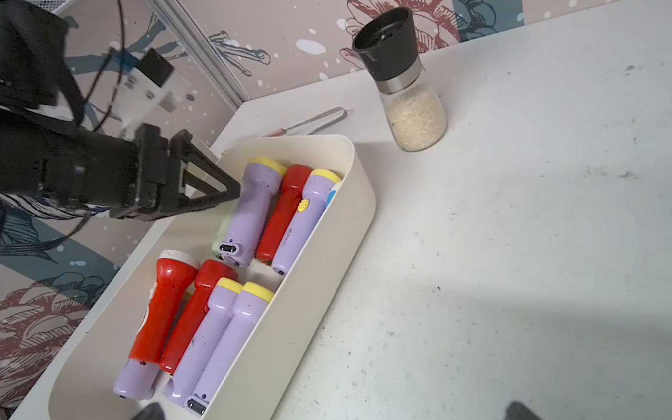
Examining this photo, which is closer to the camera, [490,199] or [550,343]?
[550,343]

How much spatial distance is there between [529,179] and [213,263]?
34.3 cm

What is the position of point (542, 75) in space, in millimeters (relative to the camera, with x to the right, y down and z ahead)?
(226, -136, 375)

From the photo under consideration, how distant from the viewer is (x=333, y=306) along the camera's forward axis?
0.33 metres

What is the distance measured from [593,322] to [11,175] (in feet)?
1.32

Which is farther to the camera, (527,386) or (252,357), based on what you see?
(252,357)

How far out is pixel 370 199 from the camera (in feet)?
1.16

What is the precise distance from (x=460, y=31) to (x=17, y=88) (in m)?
0.53

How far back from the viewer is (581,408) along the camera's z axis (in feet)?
0.63

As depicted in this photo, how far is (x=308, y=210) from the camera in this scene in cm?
36.6

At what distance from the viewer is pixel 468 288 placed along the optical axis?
0.27 meters

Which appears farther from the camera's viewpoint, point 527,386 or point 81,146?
point 81,146

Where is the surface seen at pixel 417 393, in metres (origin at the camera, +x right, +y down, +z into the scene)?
(0.060, 0.127, 0.241)

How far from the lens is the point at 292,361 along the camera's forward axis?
11.31 inches

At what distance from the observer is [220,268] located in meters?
0.39

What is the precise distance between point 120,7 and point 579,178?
2.660 ft

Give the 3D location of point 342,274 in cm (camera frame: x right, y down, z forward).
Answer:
(0.7, 6.0, 32.7)

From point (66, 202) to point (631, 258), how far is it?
0.41m

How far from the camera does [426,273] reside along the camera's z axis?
297 millimetres

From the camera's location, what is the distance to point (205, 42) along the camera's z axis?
775mm

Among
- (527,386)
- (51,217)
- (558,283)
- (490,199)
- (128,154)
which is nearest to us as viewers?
(527,386)

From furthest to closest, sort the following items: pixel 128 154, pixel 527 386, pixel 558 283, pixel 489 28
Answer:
pixel 489 28 > pixel 128 154 > pixel 558 283 > pixel 527 386
